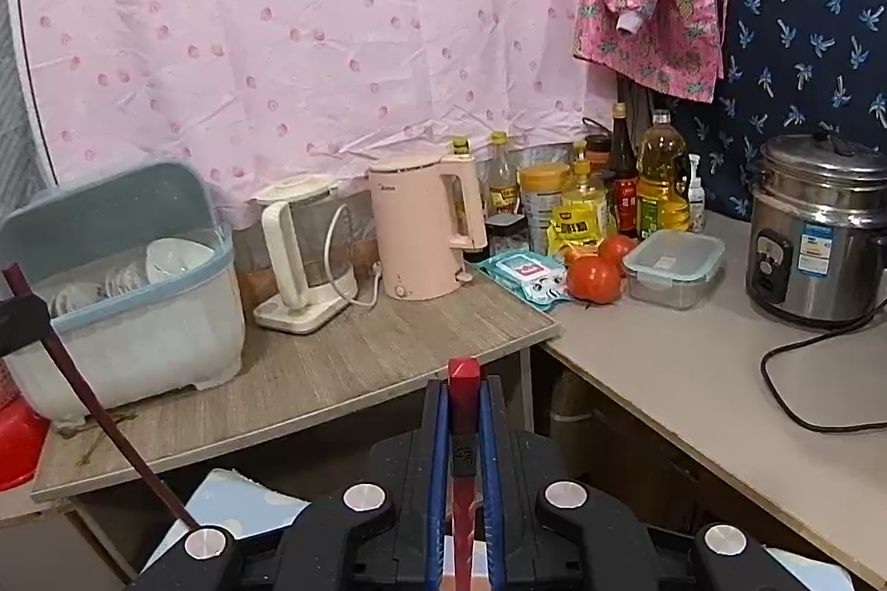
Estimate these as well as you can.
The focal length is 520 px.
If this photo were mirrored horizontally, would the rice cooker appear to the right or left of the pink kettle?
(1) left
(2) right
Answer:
1
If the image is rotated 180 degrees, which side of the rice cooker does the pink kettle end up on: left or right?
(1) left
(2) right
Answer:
2
